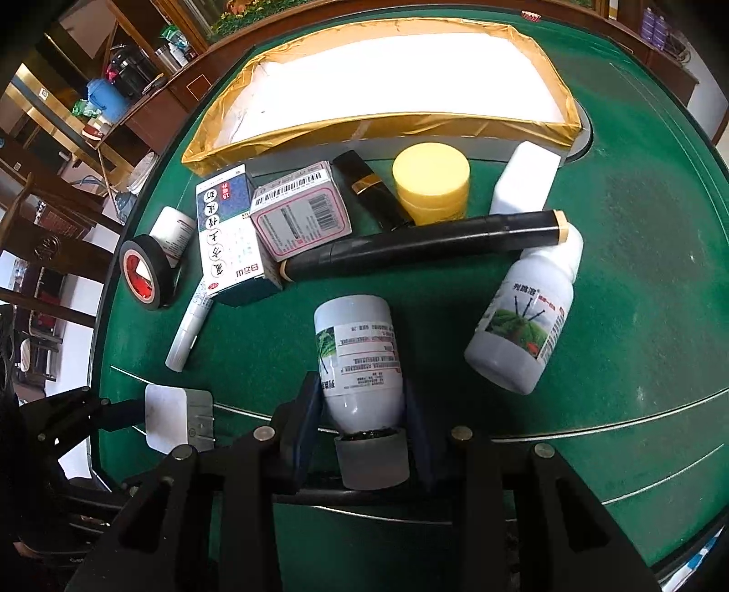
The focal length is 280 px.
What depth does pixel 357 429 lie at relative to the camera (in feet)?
0.313

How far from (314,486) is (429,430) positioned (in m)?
0.072

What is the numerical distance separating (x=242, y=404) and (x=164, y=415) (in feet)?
0.167

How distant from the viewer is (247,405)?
0.143 m

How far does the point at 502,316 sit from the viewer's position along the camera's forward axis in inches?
3.80

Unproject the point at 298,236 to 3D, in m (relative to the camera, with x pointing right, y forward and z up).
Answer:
(-0.033, 0.138, 0.036)

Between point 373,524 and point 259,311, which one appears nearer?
point 373,524

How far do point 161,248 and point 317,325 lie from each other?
0.144 m

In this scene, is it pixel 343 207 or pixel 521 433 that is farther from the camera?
pixel 343 207

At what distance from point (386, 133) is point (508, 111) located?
0.339 ft

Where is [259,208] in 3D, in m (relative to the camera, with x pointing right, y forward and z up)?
(-0.050, 0.123, 0.047)

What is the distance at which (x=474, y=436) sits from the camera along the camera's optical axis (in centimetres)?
7.2

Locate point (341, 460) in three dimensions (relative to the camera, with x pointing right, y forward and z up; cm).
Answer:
(-0.9, 9.7, -6.0)

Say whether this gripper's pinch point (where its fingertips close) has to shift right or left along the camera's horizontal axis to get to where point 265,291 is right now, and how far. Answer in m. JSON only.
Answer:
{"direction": "left", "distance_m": 0.055}

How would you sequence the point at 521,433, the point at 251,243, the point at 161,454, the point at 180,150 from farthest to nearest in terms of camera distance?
the point at 180,150
the point at 161,454
the point at 251,243
the point at 521,433

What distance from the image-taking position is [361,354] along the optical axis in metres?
0.101

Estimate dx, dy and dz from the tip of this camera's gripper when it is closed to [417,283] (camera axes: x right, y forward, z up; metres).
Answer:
(0.026, 0.011, 0.048)

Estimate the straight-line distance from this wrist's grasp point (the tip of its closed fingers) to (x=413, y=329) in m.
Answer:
0.035

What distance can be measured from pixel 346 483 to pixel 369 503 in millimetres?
25

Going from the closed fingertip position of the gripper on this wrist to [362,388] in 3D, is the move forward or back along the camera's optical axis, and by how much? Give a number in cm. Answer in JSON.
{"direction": "back", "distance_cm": 3.2}

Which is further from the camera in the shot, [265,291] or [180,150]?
[180,150]

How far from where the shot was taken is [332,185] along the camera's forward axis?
125 millimetres

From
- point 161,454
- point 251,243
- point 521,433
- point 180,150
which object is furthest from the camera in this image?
point 180,150

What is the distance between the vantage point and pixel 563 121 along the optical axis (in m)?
0.111

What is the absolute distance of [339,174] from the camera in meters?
0.156

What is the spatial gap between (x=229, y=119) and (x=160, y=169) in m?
0.145

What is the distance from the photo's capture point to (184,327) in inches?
6.25
